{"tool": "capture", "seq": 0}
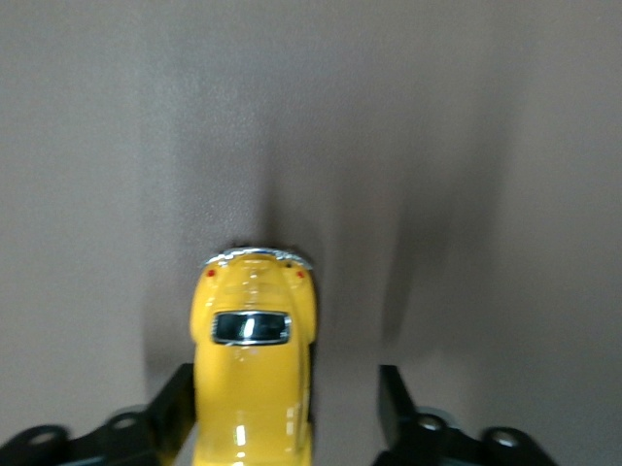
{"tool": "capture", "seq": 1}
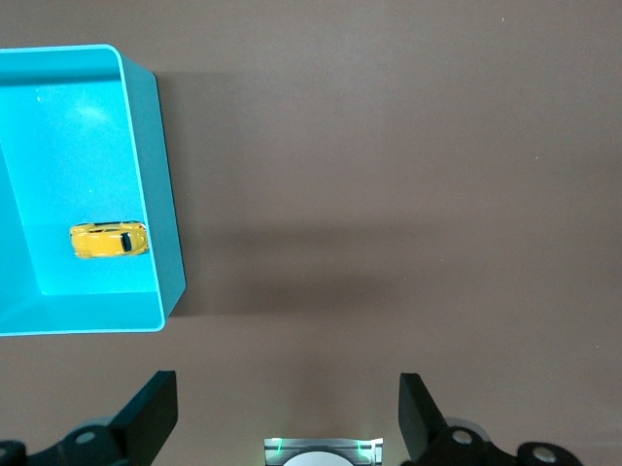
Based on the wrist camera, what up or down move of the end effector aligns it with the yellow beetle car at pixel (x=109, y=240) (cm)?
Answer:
up: 2.9 cm
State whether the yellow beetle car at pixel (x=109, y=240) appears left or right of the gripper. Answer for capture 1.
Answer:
left
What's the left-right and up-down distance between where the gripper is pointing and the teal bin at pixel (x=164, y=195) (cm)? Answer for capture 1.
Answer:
left: 18.2 cm, then up: 8.7 cm
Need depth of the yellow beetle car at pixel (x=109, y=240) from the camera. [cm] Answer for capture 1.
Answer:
about 49.1 cm
